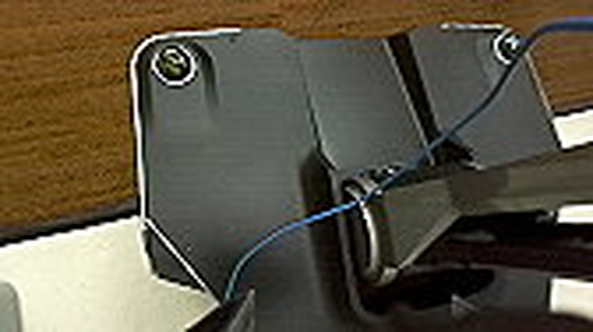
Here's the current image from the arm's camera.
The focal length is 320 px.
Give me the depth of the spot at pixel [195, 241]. 38.2 centimetres
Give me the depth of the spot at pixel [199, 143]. 41.4 centimetres
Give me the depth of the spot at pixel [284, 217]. 40.3 centimetres
